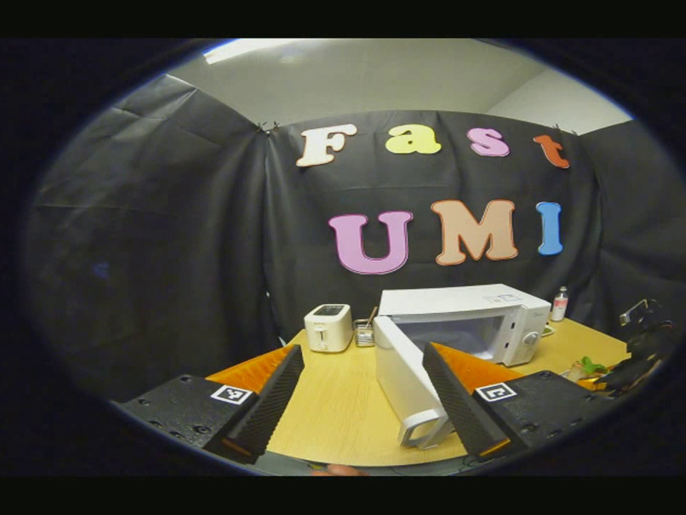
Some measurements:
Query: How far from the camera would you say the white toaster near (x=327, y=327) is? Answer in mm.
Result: Estimated at 677 mm.
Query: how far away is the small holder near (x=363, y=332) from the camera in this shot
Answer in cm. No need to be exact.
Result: Somewhere near 84 cm.
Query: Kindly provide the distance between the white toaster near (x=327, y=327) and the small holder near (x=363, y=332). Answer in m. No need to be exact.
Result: It's about 0.22 m.
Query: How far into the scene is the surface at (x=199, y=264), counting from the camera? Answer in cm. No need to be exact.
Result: It's about 68 cm away.
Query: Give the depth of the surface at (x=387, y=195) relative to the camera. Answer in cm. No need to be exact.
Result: Close to 84 cm.
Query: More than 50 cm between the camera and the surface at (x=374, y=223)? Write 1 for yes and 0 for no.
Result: 1
